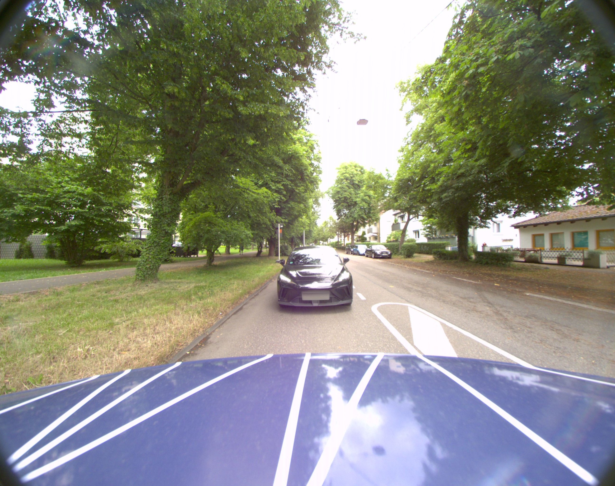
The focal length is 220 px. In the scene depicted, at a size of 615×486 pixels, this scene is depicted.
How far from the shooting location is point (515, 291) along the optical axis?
696 centimetres

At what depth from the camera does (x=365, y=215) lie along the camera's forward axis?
35854 millimetres

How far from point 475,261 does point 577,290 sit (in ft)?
17.9

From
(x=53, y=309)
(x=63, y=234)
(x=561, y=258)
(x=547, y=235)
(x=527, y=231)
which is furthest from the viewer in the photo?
(x=527, y=231)

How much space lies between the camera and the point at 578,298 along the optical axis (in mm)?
6117

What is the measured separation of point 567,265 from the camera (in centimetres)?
1216

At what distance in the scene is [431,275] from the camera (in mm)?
10532

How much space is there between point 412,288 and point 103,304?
8901 millimetres

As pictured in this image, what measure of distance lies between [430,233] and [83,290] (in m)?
32.4

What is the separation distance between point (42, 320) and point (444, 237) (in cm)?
2748

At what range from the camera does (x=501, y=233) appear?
2145cm

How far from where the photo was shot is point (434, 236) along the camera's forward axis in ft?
81.8

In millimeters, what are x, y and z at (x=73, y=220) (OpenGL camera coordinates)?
(-13391, 1428, -12305)

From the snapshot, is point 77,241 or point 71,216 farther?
point 77,241

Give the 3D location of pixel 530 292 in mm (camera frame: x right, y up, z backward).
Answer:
(7121, -1500, -6933)

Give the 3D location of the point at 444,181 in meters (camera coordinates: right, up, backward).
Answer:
(6.22, 2.91, -9.88)

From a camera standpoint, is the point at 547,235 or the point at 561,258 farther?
the point at 547,235

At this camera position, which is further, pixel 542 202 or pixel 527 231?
pixel 527 231

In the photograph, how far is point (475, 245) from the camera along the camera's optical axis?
21.1 metres

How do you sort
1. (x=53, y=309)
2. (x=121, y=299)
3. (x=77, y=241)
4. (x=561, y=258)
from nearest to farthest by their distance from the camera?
(x=53, y=309)
(x=121, y=299)
(x=561, y=258)
(x=77, y=241)

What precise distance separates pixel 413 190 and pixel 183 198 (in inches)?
571

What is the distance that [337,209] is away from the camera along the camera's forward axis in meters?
37.9

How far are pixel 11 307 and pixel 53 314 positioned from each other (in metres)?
1.99
